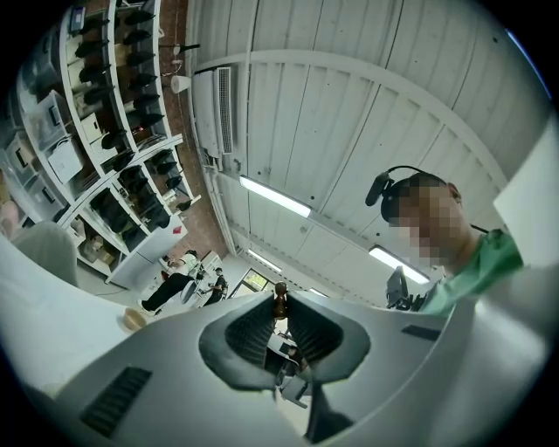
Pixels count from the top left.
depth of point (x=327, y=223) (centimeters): 218
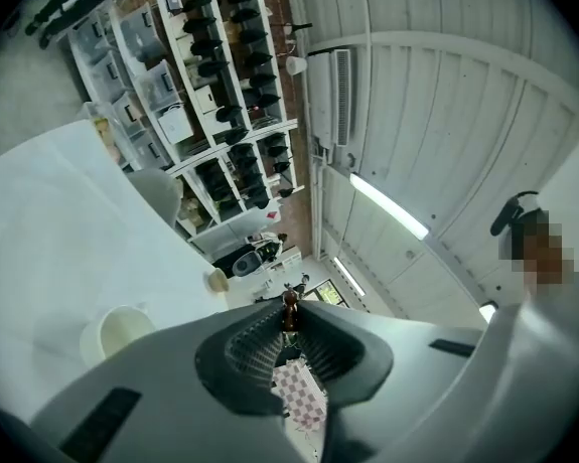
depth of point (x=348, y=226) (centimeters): 361
